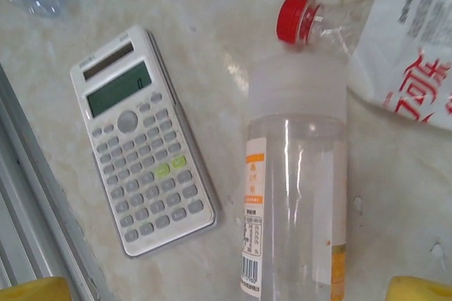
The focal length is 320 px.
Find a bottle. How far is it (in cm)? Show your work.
Position in the image: (293, 270)
Opposite edges: (244, 201), (345, 203)
Span in pixels = √((345 − 244)² + (203 − 201)²) = 101 px
True span ≈ 5.4 cm
Depth = focal length × true span ÷ span in pixels = 320 × 5.4 ÷ 101 = 17.1 cm
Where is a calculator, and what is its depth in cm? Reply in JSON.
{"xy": [152, 172], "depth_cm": 23.8}
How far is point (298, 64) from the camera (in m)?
0.183
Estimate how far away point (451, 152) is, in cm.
19.0
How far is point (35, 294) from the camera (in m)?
0.078
